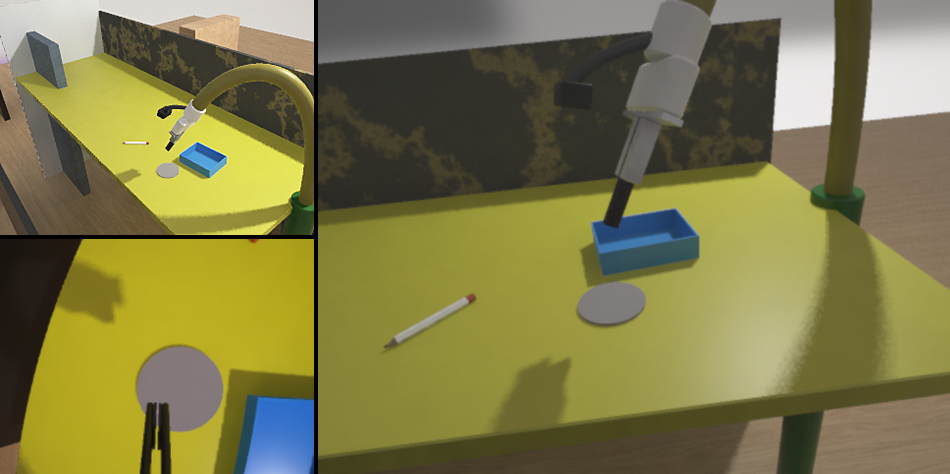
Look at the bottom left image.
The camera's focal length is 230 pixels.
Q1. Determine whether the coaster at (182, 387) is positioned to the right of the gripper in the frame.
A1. yes

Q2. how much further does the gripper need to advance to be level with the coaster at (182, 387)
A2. 99 millimeters more.

